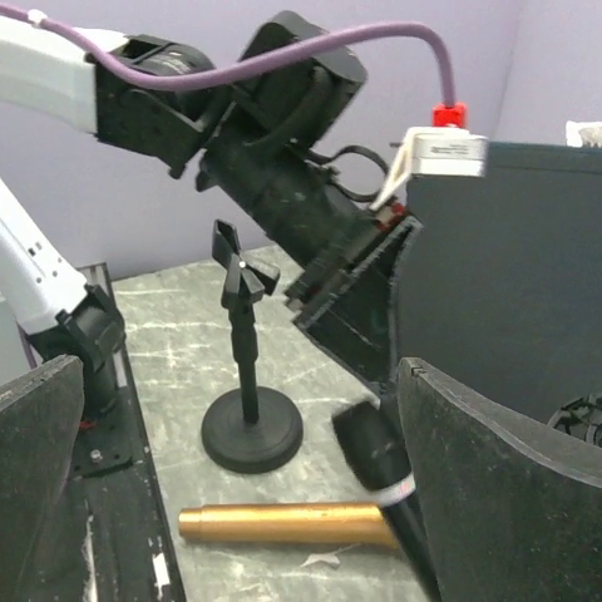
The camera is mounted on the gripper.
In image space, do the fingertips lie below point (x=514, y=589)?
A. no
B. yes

A.

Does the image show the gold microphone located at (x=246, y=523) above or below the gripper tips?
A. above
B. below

B.

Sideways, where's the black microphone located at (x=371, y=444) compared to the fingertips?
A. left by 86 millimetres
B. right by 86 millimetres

B.

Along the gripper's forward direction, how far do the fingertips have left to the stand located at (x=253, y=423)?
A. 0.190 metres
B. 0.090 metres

A.

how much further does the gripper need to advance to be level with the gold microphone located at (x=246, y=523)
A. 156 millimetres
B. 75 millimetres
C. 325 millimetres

B.

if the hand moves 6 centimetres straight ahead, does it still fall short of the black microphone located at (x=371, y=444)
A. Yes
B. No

A.

